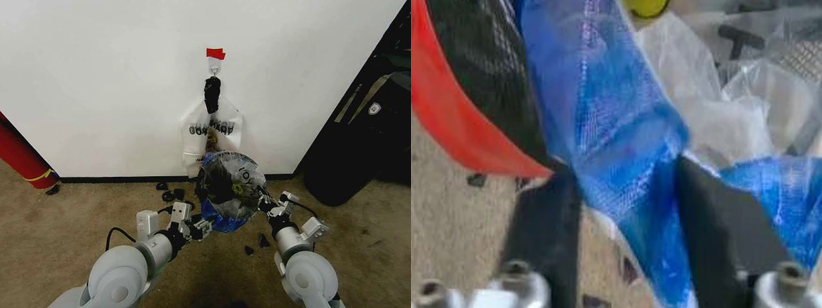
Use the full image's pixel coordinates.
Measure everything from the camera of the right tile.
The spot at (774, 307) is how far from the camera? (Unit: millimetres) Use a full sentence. The spot at (774, 307) lies at roughly 83 mm from the camera.
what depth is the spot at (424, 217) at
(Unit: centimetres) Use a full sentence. The depth of the spot at (424, 217) is 44.1 cm.
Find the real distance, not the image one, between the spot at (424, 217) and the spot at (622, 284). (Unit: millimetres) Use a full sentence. The distance separating the spot at (424, 217) and the spot at (622, 284) is roughly 247 mm.
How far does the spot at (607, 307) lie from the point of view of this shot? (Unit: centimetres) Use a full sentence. The z-distance from the camera to the spot at (607, 307) is 50.5 cm.
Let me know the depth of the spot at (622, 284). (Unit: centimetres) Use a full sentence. From where the picture was taken, the spot at (622, 284) is about 53.2 cm away.
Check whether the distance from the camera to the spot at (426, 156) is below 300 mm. No.
